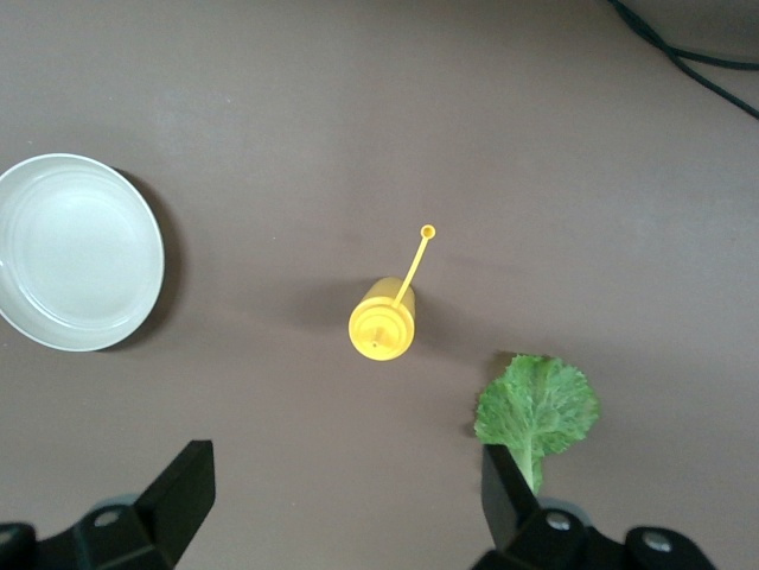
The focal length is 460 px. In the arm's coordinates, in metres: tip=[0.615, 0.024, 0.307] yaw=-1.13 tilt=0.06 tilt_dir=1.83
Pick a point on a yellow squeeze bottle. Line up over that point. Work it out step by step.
Yellow squeeze bottle: pixel (381, 321)
Going straight down, the gripper lands at: (378, 349)
Offset right in the picture ≈ 0.002 m
Offset up in the picture ≈ 0.019 m
Picture right, in the arm's axes = (cos(yaw), sin(yaw)) = (cos(-1.13), sin(-1.13)) = (0.427, -0.904)
Picture up, in the arm's axes = (-sin(yaw), cos(yaw)) = (0.904, 0.427)
Move = offset right × picture right + offset up × picture up = 0.002 × (0.427, -0.904) + 0.019 × (0.904, 0.427) = (0.018, 0.006) m
Goal = tip + move = (0.615, 0.024) + (0.018, 0.006) = (0.633, 0.030) m
Length of the move = √(0.018² + 0.006²) = 0.019 m
Already lined up (within 0.02 m)? 0.019 < 0.02, so yes
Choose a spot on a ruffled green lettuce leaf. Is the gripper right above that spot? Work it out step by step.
Ruffled green lettuce leaf: pixel (535, 405)
Going straight down, the gripper lands at: (378, 349)
Offset right in the picture ≈ 0.146 m
Offset up in the picture ≈ -0.091 m
Picture right, in the arm's axes = (cos(yaw), sin(yaw)) = (cos(-1.13), sin(-1.13)) = (0.427, -0.904)
Picture up, in the arm's axes = (-sin(yaw), cos(yaw)) = (0.904, 0.427)
Move = offset right × picture right + offset up × picture up = 0.146 × (0.427, -0.904) + (-0.091) × (0.904, 0.427) = (-0.020, -0.171) m
Goal = tip + move = (0.615, 0.024) + (-0.020, -0.171) = (0.595, -0.147) m
Length of the move = √((-0.020)² + (-0.171)²) = 0.172 m
Lined up (within 0.02 m)? 0.172 ≥ 0.02, so no
